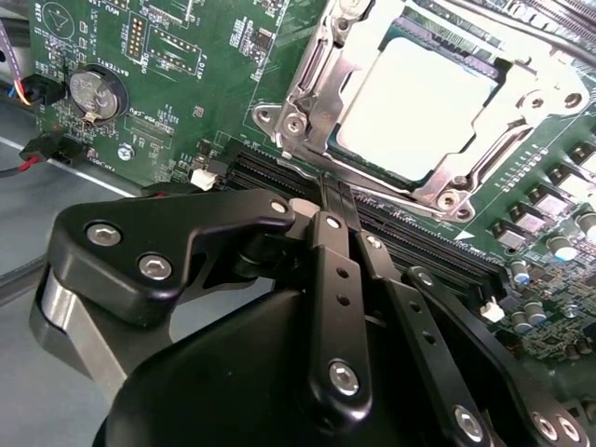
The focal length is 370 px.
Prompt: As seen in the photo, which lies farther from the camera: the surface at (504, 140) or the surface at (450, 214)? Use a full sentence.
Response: Comparing the surface at (450, 214) and the surface at (504, 140), the more distant object is the surface at (450, 214).

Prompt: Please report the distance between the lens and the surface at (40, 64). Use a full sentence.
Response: The z-distance from the camera to the surface at (40, 64) is 15 centimetres.

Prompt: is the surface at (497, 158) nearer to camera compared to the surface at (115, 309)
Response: no

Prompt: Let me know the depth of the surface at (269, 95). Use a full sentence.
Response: The distance between the lens and the surface at (269, 95) is 14 centimetres.

